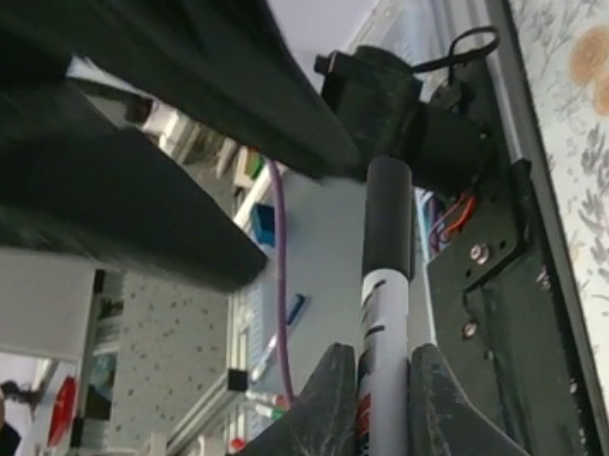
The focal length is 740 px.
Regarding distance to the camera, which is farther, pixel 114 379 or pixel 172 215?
pixel 114 379

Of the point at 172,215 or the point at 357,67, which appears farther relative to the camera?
the point at 357,67

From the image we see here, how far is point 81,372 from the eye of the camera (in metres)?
2.307

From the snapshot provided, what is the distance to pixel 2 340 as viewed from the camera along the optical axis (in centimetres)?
229.2

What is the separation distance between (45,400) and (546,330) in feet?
7.670

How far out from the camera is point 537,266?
0.471 m

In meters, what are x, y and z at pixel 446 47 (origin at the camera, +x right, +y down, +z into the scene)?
(0.128, -0.161, 0.660)

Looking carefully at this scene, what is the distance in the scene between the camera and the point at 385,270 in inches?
6.34

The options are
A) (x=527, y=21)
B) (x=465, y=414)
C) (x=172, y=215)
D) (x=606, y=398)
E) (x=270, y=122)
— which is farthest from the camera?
(x=527, y=21)

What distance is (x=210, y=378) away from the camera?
2.352 metres

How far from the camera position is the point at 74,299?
2429mm

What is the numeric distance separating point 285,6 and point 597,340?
22.04 inches

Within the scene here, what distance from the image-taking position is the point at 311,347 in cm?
76.9

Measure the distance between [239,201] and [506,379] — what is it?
2.419 ft

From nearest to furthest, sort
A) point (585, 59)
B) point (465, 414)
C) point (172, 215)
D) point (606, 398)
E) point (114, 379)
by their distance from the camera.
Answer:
point (465, 414), point (172, 215), point (606, 398), point (585, 59), point (114, 379)

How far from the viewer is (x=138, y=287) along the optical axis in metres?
2.472

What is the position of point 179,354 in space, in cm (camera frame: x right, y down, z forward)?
(-38.7, 39.8, 237.6)

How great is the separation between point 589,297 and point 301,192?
0.522 meters

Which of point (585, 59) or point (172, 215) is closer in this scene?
point (172, 215)

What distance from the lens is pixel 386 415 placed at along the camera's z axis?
0.343 ft

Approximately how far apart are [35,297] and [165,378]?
47.3 centimetres

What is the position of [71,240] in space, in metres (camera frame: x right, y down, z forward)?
(-0.051, 0.003, 0.170)

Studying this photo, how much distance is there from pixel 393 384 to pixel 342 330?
0.603 m
